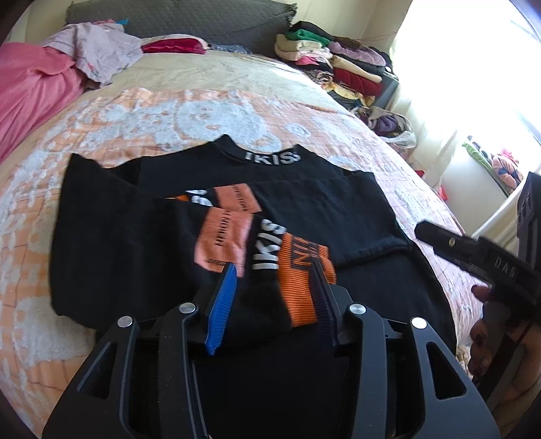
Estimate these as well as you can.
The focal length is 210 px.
> How far does the bed at (133, 114) lie from the point of view of this shot in inches?
13
> How far is the point at (174, 73) from where the picture was taken in inches?
23
> Tell me the distance between the bed at (133, 114) and the point at (320, 395). In inches, please.
20
> What distance is there between the orange cuff at (302, 283) and the point at (184, 180) in inches?
7
> What distance is the orange cuff at (302, 283) from the camera at in inches?
7
> Please report the distance between the lens and the point at (303, 86). In inches, please.
33
> Which lies at the greater depth: the point at (320, 395) or the point at (344, 157)?
point at (344, 157)
> Depth reading at the point at (184, 180) in inches?
9
